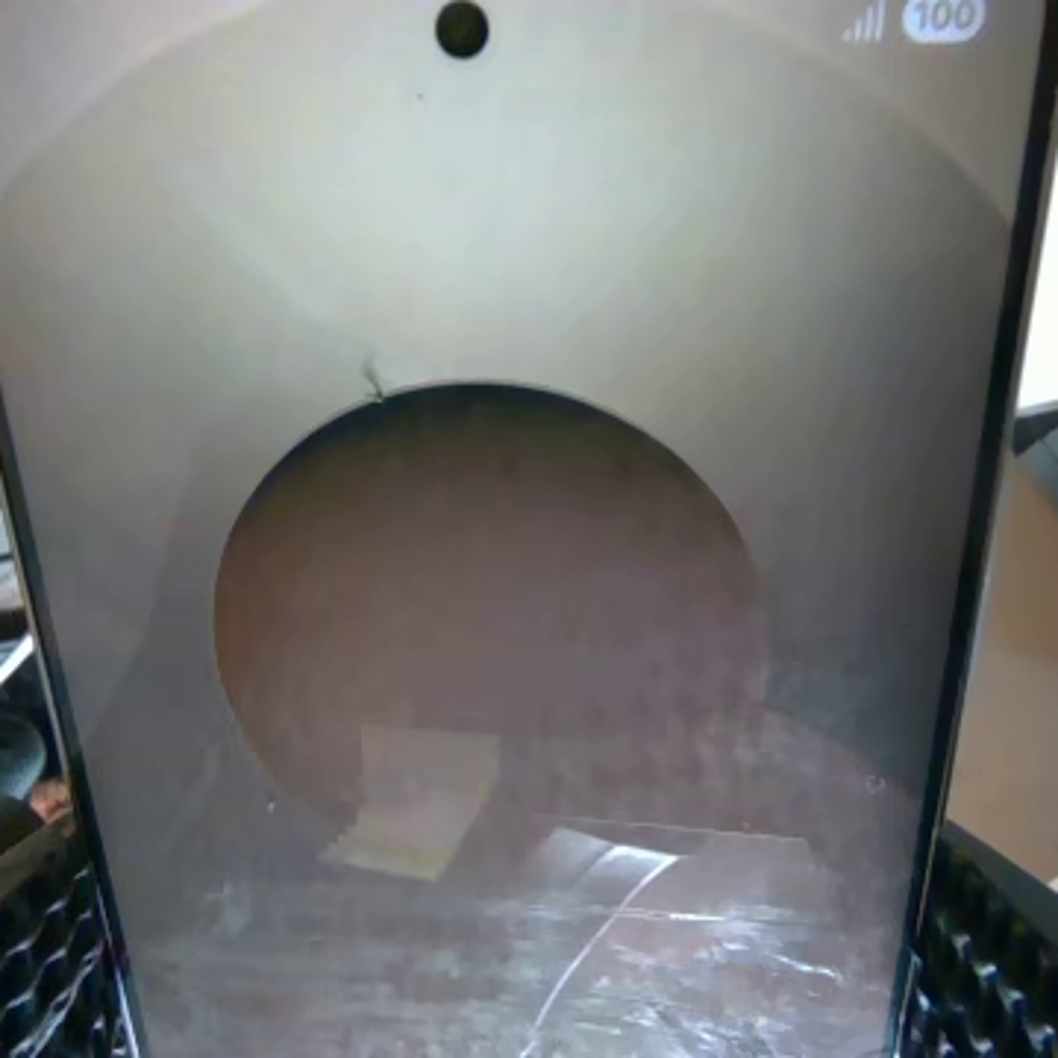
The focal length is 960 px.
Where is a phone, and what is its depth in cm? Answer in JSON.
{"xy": [498, 298], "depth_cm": 7.0}
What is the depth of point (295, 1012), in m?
0.094
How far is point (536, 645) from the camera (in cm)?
8.0
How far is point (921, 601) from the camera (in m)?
0.077
